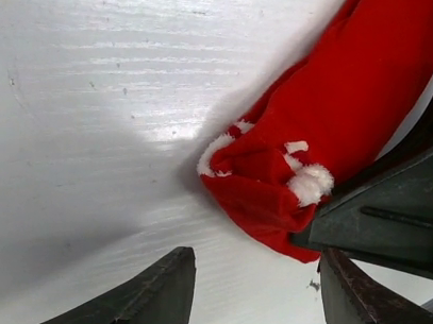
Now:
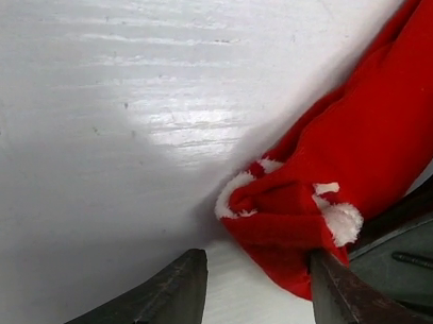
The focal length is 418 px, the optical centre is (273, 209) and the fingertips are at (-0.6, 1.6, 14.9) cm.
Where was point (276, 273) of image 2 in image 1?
[255, 230]
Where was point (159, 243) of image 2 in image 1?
[148, 196]
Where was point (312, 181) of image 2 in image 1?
[283, 140]
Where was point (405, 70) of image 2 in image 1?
[365, 43]
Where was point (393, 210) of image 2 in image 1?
[363, 171]
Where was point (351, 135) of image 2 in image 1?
[318, 101]
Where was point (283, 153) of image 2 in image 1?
[256, 115]
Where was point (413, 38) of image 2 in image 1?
[370, 15]
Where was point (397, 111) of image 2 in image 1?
[359, 80]
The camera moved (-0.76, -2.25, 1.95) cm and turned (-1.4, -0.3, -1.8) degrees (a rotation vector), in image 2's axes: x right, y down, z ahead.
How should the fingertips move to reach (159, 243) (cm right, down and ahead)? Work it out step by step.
Same point in image 1: (148, 196)
Lens distortion: small
With the camera's turn undone = (148, 196) rotated by (1.4, 0.3, 1.8) degrees = (151, 182)
Parallax in y = 182 - 243 = -61 px
Pixels from centre = 182 - 209 = -27 px
Depth = (focal length × move down - pixels from centre × move ahead) / parallax = (418 × (-2.25) - (-27) × 1.95) / (-61) = (-940.5 - (-52.65)) / (-61) = -887.85 / (-61) = 14.6 cm
Right of the camera = (x - centre x) × depth / focal length = (159 - 273) × 14.6 / 418 = -4.0 cm
Down from the camera = (y - centre y) × depth / focal length = (243 - 209) × 14.6 / 418 = 1.2 cm
Offset = (right, down, depth) - fingertips = (-4.0, 1.2, 14.6) - (-0.6, 1.6, 14.9) = (-3.4, -0.4, -0.3) cm
Between the fingers? maybe
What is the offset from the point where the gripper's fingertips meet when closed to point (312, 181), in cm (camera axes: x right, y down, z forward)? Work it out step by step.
Same point in image 1: (283, 140)
Lens distortion: small
With the camera's turn undone = (283, 140) rotated by (1.4, 0.3, 1.8) degrees = (288, 130)
Parallax in y = 130 - 181 = -51 px
Pixels from centre = 130 - 209 = -79 px
Depth = (focal length × move down - pixels from centre × move ahead) / parallax = (418 × (-2.25) - (-79) × 1.95) / (-51) = (-940.5 - (-154.05)) / (-51) = -786.45 / (-51) = 15.4 cm
Right of the camera = (x - centre x) × depth / focal length = (312 - 273) × 15.4 / 418 = 1.4 cm
Down from the camera = (y - centre y) × depth / focal length = (181 - 209) × 15.4 / 418 = -1.0 cm
Offset = (right, down, depth) - fingertips = (1.4, -1.0, 15.4) - (-0.6, 1.6, 14.9) = (2.0, -2.6, 0.5) cm
Between the fingers? no
